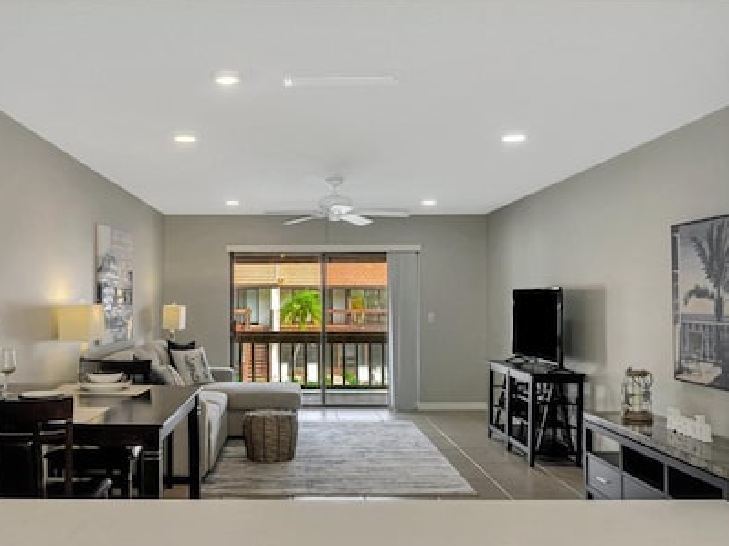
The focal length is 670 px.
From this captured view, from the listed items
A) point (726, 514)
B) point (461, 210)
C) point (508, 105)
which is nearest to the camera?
point (726, 514)

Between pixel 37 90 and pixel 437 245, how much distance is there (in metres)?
6.08

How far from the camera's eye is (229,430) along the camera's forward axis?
6.20m

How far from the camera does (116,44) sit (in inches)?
107

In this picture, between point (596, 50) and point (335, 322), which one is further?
point (335, 322)

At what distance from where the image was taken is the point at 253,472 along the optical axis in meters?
5.20

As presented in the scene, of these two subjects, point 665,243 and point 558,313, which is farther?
point 558,313

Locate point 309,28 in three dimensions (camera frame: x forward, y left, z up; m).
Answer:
(2.65, 0.22, 0.95)

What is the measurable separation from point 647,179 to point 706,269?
1.02 meters

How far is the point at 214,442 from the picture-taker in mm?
5359

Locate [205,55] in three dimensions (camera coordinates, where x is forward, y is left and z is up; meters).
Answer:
(2.88, 0.69, 0.94)

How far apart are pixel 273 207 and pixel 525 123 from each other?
155 inches

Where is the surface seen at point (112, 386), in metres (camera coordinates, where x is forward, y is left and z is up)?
(3.78, 1.48, -0.67)

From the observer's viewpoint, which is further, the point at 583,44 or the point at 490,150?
the point at 490,150

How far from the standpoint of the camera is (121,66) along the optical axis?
2.98 m

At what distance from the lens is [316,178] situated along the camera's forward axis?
19.0 feet

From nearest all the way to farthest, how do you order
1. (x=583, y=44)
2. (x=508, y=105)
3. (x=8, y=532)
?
1. (x=8, y=532)
2. (x=583, y=44)
3. (x=508, y=105)

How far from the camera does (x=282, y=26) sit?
261 centimetres

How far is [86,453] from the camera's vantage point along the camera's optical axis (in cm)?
330

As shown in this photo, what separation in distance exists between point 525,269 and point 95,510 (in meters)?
6.52

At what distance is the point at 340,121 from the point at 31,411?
245 centimetres

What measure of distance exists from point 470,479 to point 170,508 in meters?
4.27

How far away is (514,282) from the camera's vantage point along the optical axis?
778 cm
